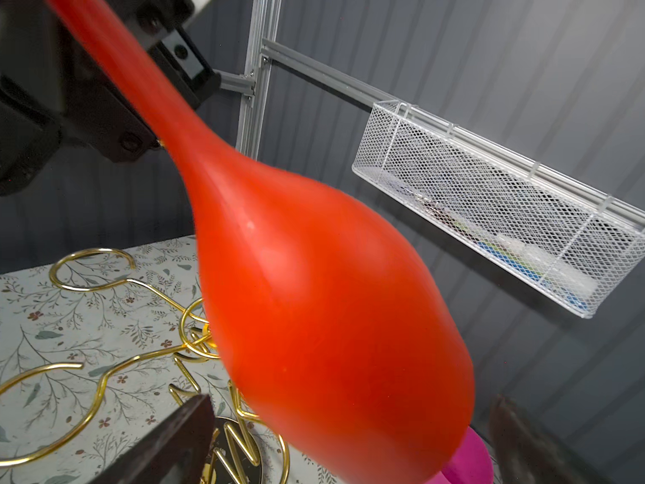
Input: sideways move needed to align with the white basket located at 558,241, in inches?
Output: right: 10.5 inches
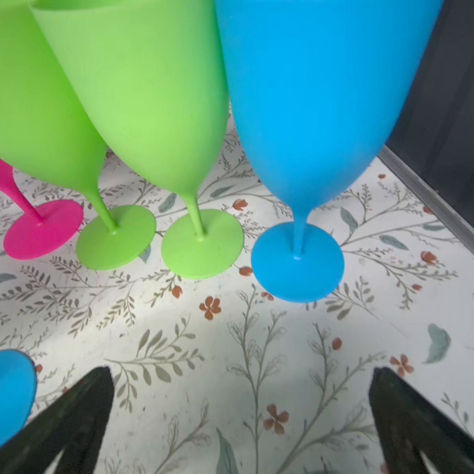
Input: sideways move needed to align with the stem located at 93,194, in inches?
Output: left: 4.5 inches
